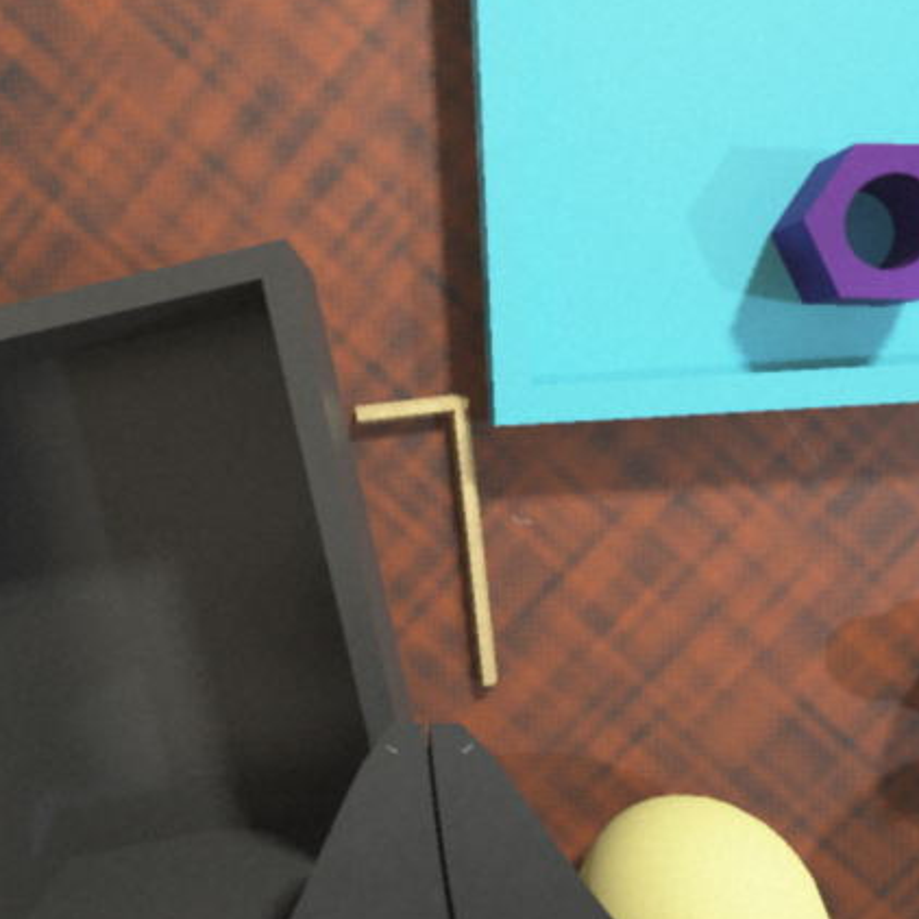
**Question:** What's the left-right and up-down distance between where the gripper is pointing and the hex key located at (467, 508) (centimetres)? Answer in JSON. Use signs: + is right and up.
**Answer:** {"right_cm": 1.2, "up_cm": 0.7}

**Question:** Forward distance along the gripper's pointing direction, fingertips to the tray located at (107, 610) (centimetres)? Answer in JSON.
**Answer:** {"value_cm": 4.8}

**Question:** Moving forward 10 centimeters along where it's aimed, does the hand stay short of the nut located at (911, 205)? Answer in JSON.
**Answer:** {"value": false}

